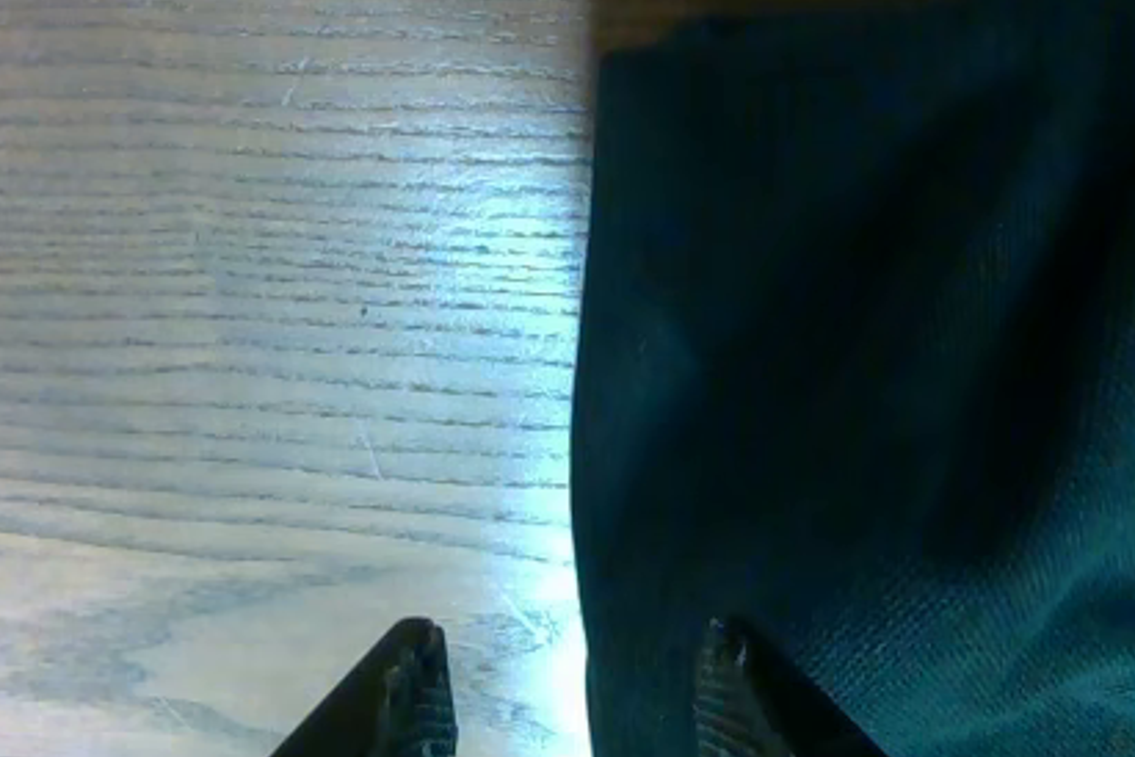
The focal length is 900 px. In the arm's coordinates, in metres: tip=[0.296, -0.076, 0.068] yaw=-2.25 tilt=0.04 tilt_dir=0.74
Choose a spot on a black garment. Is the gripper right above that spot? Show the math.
Black garment: pixel (1014, 377)
Spot straight below the gripper: (576, 511)
Gap right in the image ≈ 0.051 m
Gap up in the image ≈ 0.023 m
Image right, in the arm's axes = (cos(yaw), sin(yaw)) = (cos(-2.25), sin(-2.25)) = (-0.628, -0.778)
Image up, in the arm's axes = (-sin(yaw), cos(yaw)) = (0.778, -0.628)
Move = gap right · image right + gap up · image up = 0.051 · (-0.628, -0.778) + 0.023 · (0.778, -0.628) = (-0.014, -0.054) m
Goal = tip + move = (0.296, -0.076) + (-0.014, -0.054) = (0.282, -0.130) m
Distance to move = √((-0.014)² + (-0.054)²) = 0.056 m
Lined up (within 0.02 m)? 0.056 ≥ 0.02, so no
